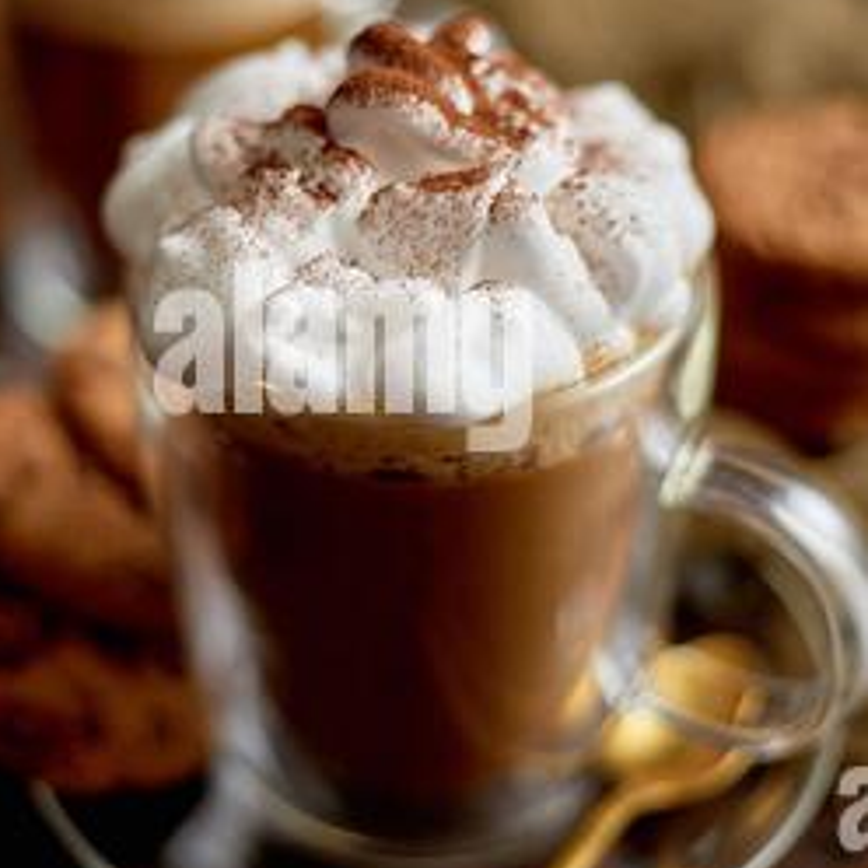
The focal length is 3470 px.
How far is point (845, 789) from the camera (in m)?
0.55
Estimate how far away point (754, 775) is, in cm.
55.6
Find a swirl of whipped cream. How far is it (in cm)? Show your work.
Pixel: (421, 194)
Edge pixels: (127, 159), (708, 229)
Span in the image = √((708 − 127)² + (229 − 159)²) = 585 px
Physical span ≈ 8.4 cm
Depth = focal length × physical span / span in the image = 3470 × 8.4 / 585 = 49.8 cm
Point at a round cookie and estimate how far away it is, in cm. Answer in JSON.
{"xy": [40, 684], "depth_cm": 54.7}
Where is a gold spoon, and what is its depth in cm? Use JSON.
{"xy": [631, 796], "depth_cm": 55.0}
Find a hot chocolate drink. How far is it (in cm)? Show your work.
Pixel: (425, 502)
Edge pixels: (411, 33), (425, 824)
Span in the image = √((425 − 411)² + (824 − 33)²) = 791 px
Physical span ≈ 11.6 cm
Depth = focal length × physical span / span in the image = 3470 × 11.6 / 791 = 50.9 cm
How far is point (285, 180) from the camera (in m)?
0.50
